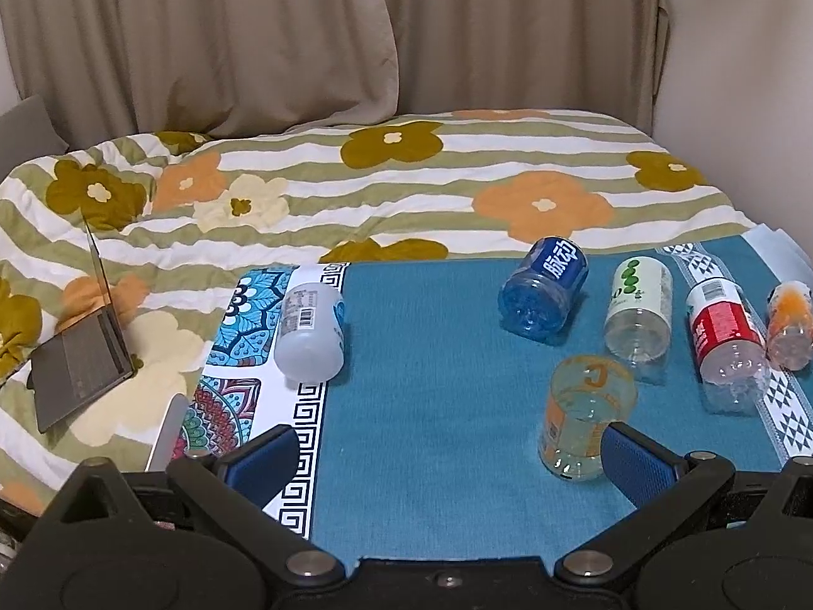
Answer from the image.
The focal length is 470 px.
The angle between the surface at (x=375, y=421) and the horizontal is 0 degrees.
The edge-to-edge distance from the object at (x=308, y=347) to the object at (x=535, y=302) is 13.6 cm.
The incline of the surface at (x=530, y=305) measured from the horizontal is 86 degrees.
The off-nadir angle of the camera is 48 degrees.
